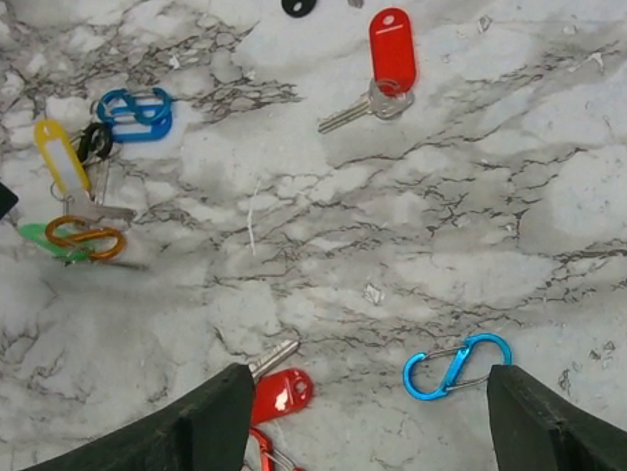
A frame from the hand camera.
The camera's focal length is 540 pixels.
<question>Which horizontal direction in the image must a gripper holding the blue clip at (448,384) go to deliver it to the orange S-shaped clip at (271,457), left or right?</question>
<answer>left</answer>
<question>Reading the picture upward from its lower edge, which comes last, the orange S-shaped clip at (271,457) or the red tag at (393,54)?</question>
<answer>the red tag</answer>
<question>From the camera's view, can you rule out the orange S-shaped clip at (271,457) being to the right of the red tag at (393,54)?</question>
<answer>yes</answer>
